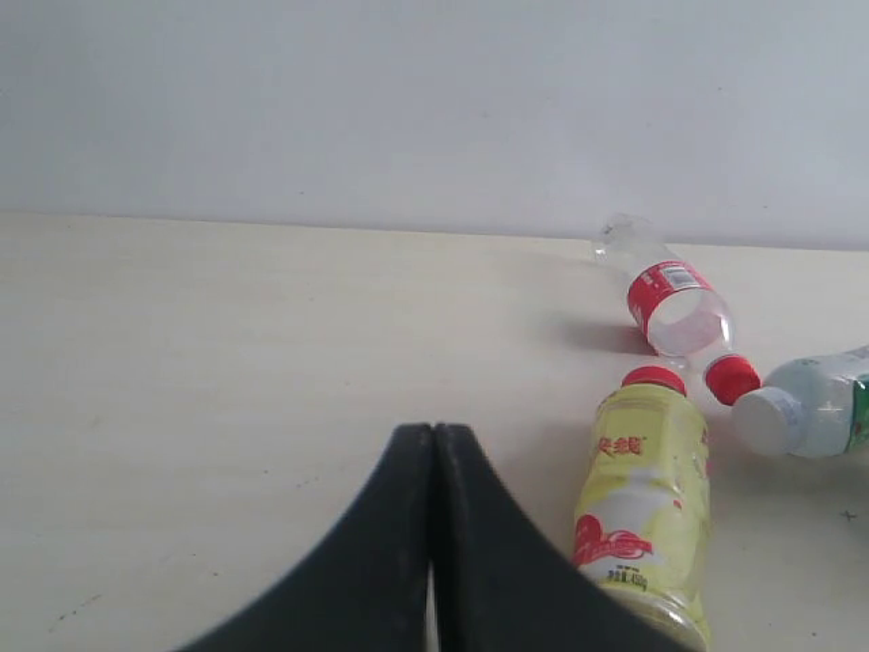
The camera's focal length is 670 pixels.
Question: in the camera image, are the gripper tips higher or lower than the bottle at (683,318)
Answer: Lower

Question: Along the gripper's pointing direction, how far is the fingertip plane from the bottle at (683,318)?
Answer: 35.4 centimeters

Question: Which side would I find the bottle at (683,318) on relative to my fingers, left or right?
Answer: Right

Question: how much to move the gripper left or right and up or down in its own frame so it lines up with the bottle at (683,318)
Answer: Right by 18.2 centimeters / down by 11.6 centimeters

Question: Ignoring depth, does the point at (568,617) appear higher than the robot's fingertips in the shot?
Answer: No

